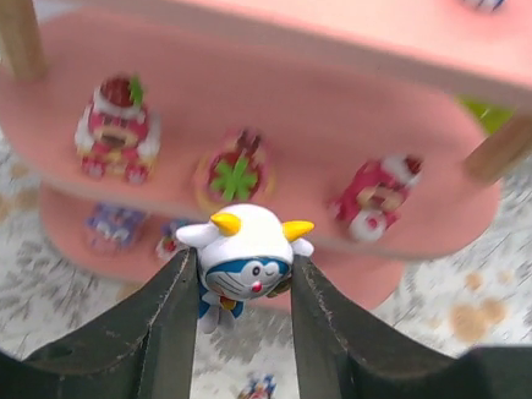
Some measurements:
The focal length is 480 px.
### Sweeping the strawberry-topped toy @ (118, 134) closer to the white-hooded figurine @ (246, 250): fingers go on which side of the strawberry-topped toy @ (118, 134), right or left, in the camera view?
left

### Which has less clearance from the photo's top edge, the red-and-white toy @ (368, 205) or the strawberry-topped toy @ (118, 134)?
the strawberry-topped toy

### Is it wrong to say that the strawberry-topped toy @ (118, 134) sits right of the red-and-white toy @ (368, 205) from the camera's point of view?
yes

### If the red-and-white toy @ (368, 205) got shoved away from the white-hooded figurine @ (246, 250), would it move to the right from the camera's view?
yes

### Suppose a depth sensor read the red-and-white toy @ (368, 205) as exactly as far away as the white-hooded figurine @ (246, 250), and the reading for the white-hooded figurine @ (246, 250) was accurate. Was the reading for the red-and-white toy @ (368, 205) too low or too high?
too low

